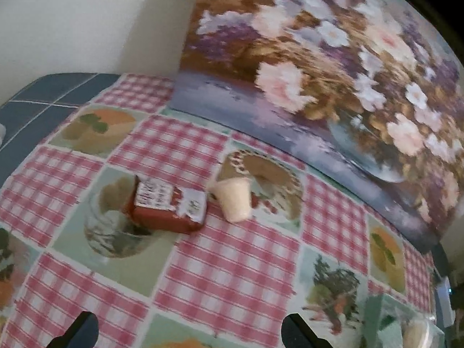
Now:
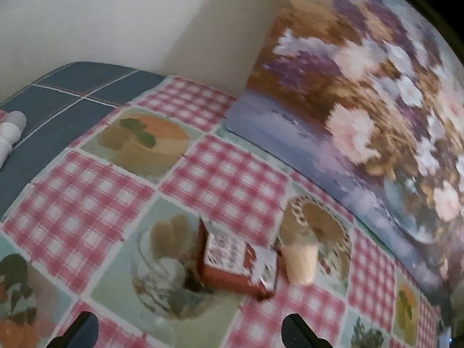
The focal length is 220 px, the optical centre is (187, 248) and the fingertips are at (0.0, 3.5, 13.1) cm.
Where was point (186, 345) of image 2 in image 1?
[127, 279]
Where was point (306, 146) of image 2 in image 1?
[241, 107]
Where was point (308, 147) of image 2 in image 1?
[243, 107]
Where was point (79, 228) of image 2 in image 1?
[46, 200]
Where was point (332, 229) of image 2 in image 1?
[277, 174]
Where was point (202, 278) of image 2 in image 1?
[134, 217]
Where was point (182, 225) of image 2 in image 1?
[125, 185]
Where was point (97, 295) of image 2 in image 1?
[58, 246]
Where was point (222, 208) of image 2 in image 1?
[160, 168]
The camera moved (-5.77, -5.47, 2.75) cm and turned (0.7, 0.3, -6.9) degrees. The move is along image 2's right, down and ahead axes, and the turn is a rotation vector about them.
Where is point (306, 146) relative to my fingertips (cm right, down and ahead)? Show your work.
Same point in image 1: (241, 107)
Lens distortion: too large to triangulate
Depth by eye ≈ 24.2 cm
Right of the camera ≈ 15.9 cm
Down from the camera ≈ -13.6 cm
From the fingertips = (right, down, depth) - fingertips = (15.9, -13.6, 24.2) - (0.0, 3.5, 13.1) = (15.9, -17.1, 11.1) cm
Between the fingers? no
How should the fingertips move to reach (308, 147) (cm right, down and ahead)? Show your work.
Same point in image 1: (243, 107)
Lens distortion: too large to triangulate
Depth by eye ≈ 24.1 cm
Right of the camera ≈ 16.2 cm
Down from the camera ≈ -13.6 cm
From the fingertips = (right, down, depth) - fingertips = (16.2, -13.6, 24.1) - (0.0, 3.5, 13.1) = (16.2, -17.1, 11.0) cm
Between the fingers? no
